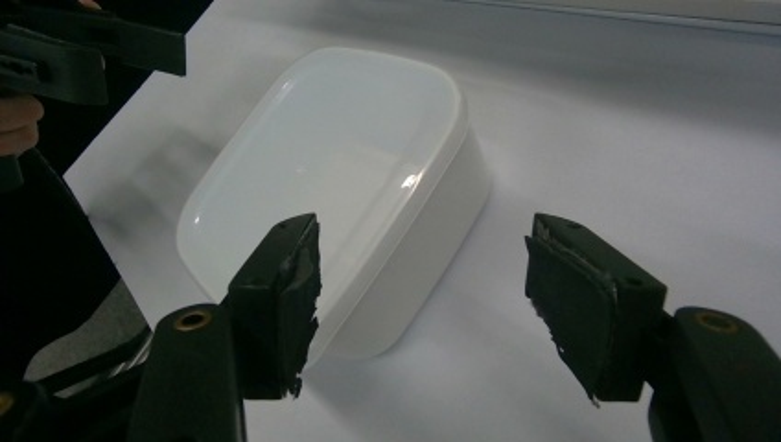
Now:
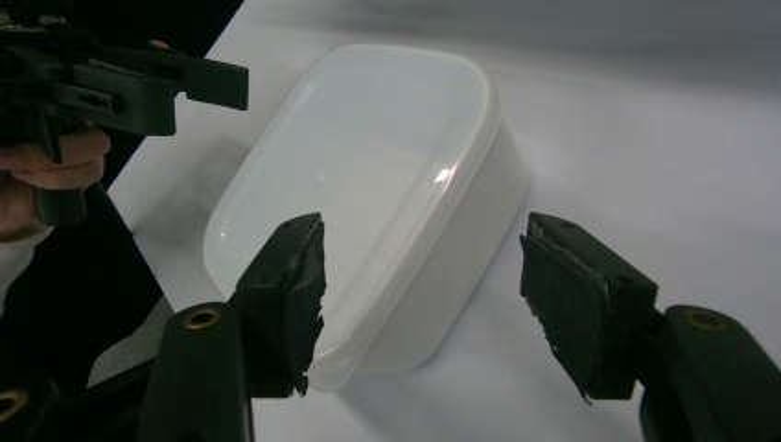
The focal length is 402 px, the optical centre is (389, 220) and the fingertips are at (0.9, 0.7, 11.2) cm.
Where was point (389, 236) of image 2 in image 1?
[361, 230]
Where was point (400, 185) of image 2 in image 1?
[373, 183]
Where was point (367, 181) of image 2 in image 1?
[342, 178]
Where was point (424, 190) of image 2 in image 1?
[394, 190]
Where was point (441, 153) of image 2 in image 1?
[411, 156]
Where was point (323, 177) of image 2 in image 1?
[300, 171]
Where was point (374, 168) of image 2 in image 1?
[349, 166]
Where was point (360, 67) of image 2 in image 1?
[340, 70]
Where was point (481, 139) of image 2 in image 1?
[449, 144]
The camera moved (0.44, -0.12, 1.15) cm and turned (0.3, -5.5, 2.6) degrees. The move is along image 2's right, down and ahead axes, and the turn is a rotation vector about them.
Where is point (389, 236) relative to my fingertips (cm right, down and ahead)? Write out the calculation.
Match in image 1: (361, 230)
Lens distortion: small, but the shift is too small to rely on once the turn is undone
Estimated depth ≈ 12.6 cm
Right of the camera = (x − centre x) × depth / focal length = (389 − 389) × 12.6 / 402 = 0.0 cm
Down from the camera = (y − centre y) × depth / focal length = (236 − 220) × 12.6 / 402 = 0.5 cm
From the fingertips = (right, down, depth) − fingertips = (0.0, 0.5, 12.6) − (0.9, 0.7, 11.2) = (-0.9, -0.2, 1.4) cm
Between the fingers? maybe
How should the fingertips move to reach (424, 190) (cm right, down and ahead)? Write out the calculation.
Match in image 1: (394, 190)
Lens distortion: small
With the camera's turn undone = (394, 190) rotated by (-0.3, 5.5, -2.6) degrees = (431, 191)
Disparity in x = 431 − 424 = 7 px, too small to triangulate
Estimated depth ≈ 12.4 cm
Right of the camera = (x − centre x) × depth / focal length = (424 − 389) × 12.4 / 402 = 1.1 cm
Down from the camera = (y − centre y) × depth / focal length = (190 − 220) × 12.4 / 402 = -0.9 cm
From the fingertips = (right, down, depth) − fingertips = (1.1, -0.9, 12.4) − (0.9, 0.7, 11.2) = (0.2, -1.6, 1.2) cm
Between the fingers? no
